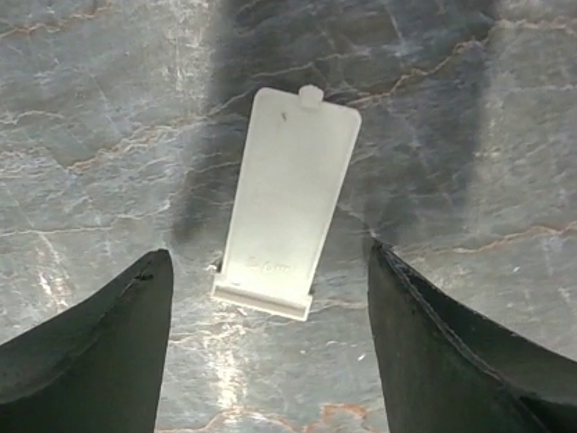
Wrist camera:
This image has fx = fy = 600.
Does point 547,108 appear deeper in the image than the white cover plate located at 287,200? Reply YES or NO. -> NO
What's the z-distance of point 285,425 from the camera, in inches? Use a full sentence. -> From the lens, point 285,425 is about 7.7in away.
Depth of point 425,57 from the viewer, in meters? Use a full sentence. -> From the lens, point 425,57 is about 0.123m away.
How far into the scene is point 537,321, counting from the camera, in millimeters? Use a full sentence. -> The distance from the camera to point 537,321 is 158mm.
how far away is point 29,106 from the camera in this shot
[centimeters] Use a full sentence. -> Measured from the camera, point 29,106 is 14.0cm away.
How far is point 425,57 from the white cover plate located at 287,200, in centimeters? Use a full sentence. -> The actual distance between point 425,57 and the white cover plate located at 287,200 is close to 4.7cm.
